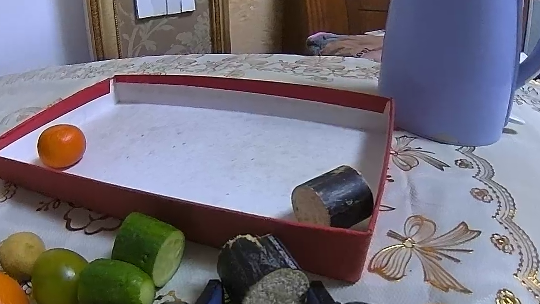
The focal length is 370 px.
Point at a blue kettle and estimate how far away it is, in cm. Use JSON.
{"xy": [453, 71], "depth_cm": 28.8}
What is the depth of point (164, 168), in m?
0.276
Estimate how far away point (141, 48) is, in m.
0.924
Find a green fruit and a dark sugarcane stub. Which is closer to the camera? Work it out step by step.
Green fruit: pixel (56, 272), depth ~ 15.1 cm
Dark sugarcane stub: pixel (263, 281), depth ~ 12.9 cm
Depths: 12.9 < 15.1
Answer: dark sugarcane stub
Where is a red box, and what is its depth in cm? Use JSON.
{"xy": [206, 155], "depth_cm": 28.9}
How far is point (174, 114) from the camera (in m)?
0.363
